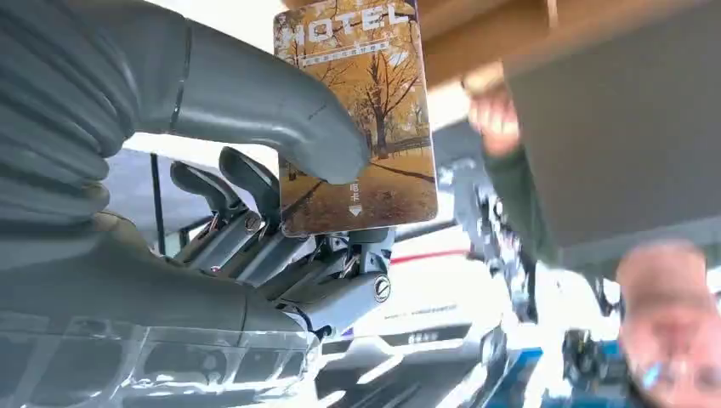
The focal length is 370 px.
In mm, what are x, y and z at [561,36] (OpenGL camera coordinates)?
(100, 85, -181)

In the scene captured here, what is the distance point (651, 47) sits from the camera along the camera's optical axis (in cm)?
23.1

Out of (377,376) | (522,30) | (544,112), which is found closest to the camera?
(522,30)

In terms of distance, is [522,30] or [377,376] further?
[377,376]

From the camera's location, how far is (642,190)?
8.91 inches

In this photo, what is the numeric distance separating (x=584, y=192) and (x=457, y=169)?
357.3 cm

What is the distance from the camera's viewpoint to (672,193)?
217 millimetres

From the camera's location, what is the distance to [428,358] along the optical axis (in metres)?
7.464

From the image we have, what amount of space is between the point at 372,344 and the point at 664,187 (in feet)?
27.304

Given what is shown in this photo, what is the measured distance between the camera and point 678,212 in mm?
213

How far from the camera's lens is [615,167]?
0.238 metres

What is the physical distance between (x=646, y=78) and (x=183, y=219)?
3679mm

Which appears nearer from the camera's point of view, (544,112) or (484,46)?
(484,46)

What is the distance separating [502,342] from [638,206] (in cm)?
575.4

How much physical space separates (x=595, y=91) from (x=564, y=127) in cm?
3.0

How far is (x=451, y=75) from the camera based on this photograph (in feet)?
0.686

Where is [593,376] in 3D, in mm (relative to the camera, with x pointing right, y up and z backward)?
(1176, -859, -1839)

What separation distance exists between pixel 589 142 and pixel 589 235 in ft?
0.210

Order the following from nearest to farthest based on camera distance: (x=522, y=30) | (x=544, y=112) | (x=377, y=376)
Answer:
(x=522, y=30) < (x=544, y=112) < (x=377, y=376)

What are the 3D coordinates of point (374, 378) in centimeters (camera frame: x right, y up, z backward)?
(25.8, -334.7, -714.7)

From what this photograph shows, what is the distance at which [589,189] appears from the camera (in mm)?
244

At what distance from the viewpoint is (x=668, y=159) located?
0.222m

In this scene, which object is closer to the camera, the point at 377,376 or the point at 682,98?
the point at 682,98
